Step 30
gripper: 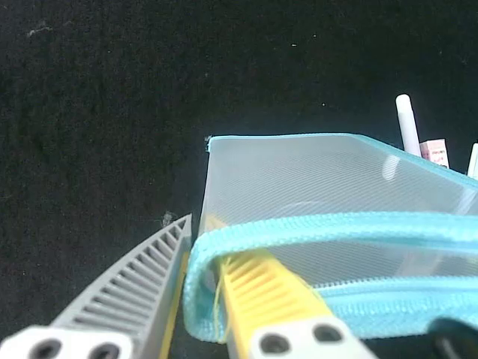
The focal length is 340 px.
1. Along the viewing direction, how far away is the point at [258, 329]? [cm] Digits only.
7.6
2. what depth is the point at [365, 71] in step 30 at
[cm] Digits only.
30.6
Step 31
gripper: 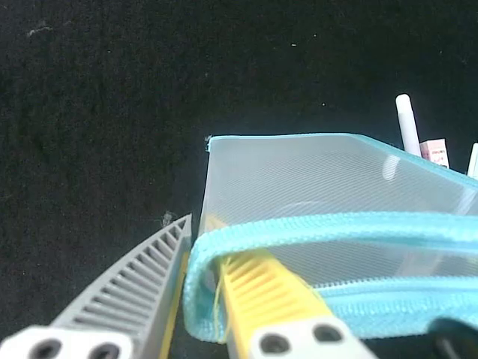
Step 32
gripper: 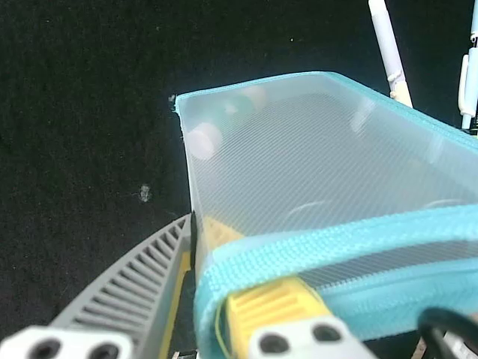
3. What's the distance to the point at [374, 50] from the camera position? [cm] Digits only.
28.2
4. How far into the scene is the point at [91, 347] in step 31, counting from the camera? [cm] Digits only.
6.8
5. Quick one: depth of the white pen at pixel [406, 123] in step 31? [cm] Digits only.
30.5
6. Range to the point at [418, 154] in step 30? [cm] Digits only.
30.4
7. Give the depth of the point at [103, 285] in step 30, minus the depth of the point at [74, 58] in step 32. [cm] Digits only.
-18.9
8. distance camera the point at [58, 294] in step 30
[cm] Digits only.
28.6
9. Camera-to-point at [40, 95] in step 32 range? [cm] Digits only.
27.9
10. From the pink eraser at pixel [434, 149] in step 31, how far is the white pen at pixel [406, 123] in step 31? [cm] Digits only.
3.3
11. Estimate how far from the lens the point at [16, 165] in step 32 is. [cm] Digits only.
28.1
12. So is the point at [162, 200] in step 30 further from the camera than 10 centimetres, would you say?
yes
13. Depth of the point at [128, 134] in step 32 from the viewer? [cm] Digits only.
28.2
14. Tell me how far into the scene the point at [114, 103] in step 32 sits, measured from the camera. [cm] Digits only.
28.0
